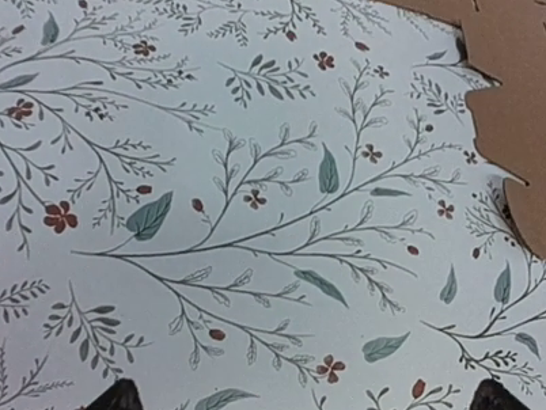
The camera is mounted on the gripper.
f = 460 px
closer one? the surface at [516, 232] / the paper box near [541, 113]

The surface at [516, 232] is closer to the camera.

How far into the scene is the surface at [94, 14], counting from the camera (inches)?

It's 11.4 in away.

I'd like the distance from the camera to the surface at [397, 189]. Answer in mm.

I'd say 292 mm.

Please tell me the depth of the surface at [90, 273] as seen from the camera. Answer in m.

Roughly 0.226 m from the viewpoint.

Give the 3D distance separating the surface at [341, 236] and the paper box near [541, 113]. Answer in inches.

The distance is about 9.7 in.

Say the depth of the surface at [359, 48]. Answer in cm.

The surface at [359, 48] sits about 33.6 cm away.

